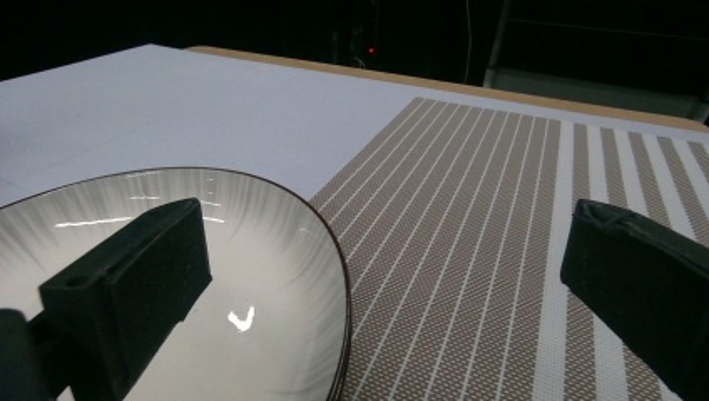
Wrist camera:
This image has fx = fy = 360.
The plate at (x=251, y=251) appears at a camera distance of 18.1 cm.
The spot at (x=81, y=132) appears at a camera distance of 33.9 cm.
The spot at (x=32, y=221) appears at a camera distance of 17.3 cm.
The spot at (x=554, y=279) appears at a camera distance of 19.0 cm.
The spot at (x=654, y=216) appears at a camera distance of 23.3 cm.
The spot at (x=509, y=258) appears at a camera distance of 20.4 cm.
